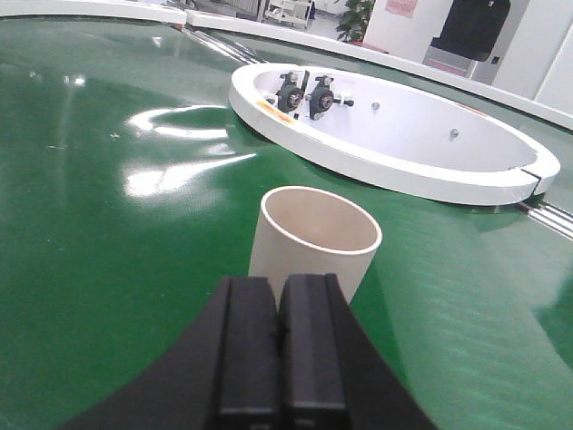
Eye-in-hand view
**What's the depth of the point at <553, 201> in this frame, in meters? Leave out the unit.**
0.740

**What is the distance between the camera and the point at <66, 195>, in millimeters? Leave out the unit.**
407

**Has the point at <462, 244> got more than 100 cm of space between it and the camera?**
no

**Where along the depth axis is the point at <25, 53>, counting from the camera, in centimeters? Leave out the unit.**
72.5

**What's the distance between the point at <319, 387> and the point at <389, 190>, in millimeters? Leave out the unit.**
539

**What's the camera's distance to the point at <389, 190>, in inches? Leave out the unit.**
23.6

